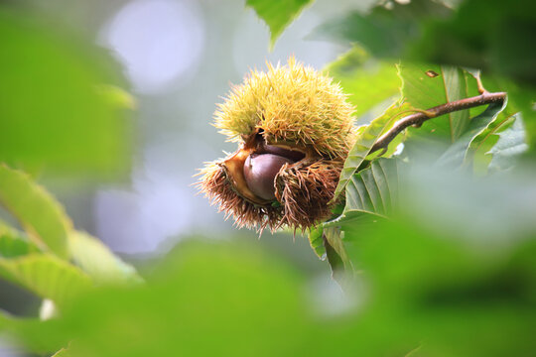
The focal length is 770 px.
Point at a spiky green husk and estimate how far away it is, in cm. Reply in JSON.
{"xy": [290, 109], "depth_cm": 41.3}
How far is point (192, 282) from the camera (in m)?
0.18
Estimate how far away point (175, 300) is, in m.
0.18
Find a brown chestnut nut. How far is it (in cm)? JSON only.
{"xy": [263, 174], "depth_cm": 41.8}
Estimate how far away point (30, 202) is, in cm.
50.9
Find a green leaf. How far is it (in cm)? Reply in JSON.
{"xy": [367, 143], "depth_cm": 37.7}
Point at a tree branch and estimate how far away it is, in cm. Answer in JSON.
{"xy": [434, 114], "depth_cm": 37.9}
